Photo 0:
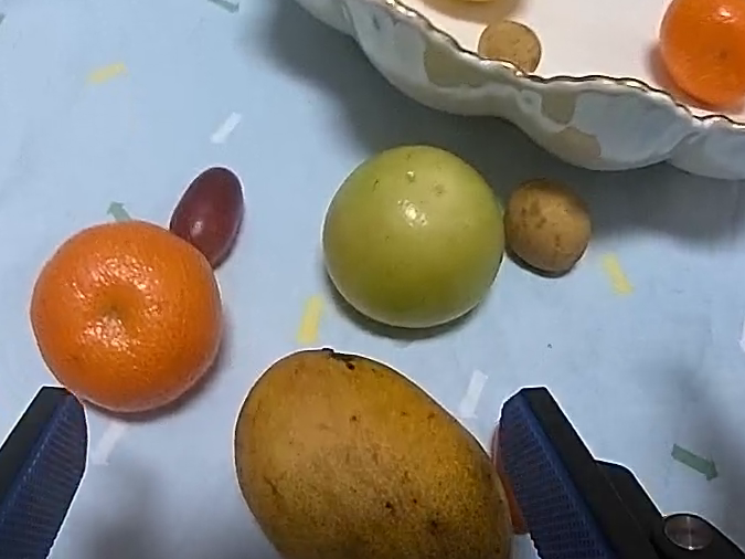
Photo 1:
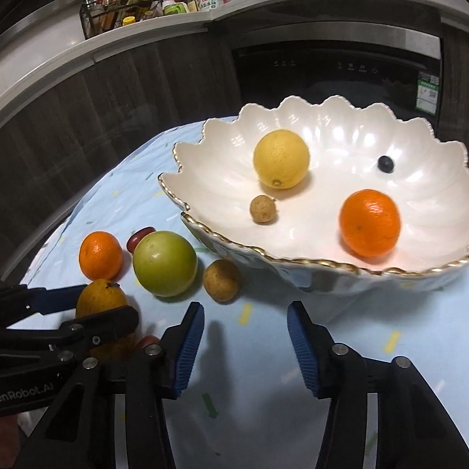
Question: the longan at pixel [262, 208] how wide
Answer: 21 millimeters.

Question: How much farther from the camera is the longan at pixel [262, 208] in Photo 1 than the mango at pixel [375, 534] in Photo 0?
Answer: 47 millimeters.

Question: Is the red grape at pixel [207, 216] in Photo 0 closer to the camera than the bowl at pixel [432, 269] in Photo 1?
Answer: No.

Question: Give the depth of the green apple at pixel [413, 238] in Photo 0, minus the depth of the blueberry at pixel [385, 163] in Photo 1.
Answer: -39 millimeters.

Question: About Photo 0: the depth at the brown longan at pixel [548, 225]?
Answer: 180 millimeters.

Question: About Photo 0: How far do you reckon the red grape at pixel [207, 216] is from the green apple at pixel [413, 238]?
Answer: 62 millimeters.

